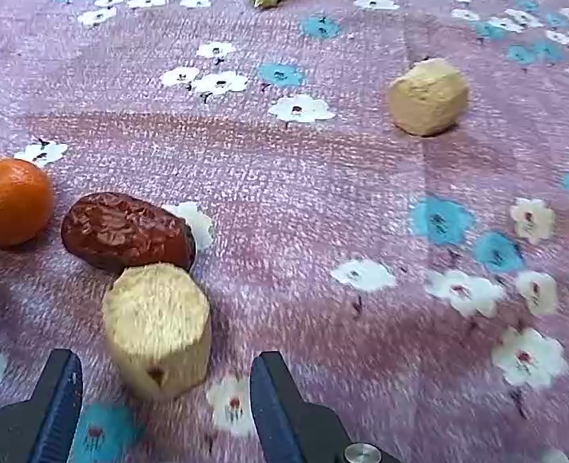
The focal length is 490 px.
(1) Which one is less deep in the scene, the pale cut chunk near (157, 341) or the wrinkled red date near (126, 232)?
Solution: The pale cut chunk.
(2) Estimate depth: the surface at (273, 396).
Solution: 10.2 cm.
(3) What is the depth value of the surface at (345, 21)?
Solution: 26.9 cm.
(4) How far back from the lens is the surface at (392, 294)?
Solution: 14.9 cm.
(5) What depth would a depth sensor at the camera report for the surface at (41, 245)?
Solution: 16.8 cm.
(6) Report the depth value at the surface at (210, 439).
Solution: 12.7 cm.
(7) Need the closer of the surface at (61, 324) and the surface at (244, 129) to the camera.
Solution: The surface at (61, 324).
